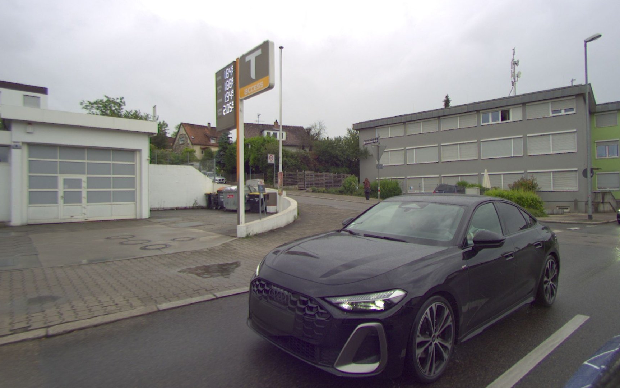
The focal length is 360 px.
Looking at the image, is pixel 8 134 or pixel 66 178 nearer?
pixel 8 134

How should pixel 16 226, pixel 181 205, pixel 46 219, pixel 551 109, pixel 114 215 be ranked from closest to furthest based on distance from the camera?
pixel 16 226, pixel 46 219, pixel 114 215, pixel 181 205, pixel 551 109

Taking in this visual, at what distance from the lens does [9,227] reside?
1348cm

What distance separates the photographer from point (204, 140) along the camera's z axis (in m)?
71.4

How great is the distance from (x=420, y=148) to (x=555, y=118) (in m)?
12.6

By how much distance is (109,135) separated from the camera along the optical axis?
629 inches

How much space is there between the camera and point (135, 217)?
16956 millimetres

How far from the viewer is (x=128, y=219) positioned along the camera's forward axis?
16.3 meters

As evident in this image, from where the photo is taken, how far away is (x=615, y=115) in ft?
119

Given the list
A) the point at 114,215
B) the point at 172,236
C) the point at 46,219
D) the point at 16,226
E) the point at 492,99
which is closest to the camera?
the point at 172,236

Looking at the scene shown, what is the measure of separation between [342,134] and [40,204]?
36.4 metres

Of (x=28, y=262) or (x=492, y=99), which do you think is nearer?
(x=28, y=262)

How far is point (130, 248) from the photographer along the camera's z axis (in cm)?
850

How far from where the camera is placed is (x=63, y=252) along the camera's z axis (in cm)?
810

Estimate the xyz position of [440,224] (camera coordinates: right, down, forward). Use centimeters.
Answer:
(178, 40, 486)

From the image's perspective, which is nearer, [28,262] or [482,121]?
[28,262]

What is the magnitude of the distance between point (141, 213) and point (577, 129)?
34164mm

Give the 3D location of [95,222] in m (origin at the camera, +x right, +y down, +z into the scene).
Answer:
(-9.02, 1.16, 15.02)

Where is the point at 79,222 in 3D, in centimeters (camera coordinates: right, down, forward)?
(-987, 116, 1527)

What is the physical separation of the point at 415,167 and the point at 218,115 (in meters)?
32.2

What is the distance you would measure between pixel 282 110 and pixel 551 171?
28928 mm

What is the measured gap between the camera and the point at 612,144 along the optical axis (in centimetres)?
3651

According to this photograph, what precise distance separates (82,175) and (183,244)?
9.53 metres
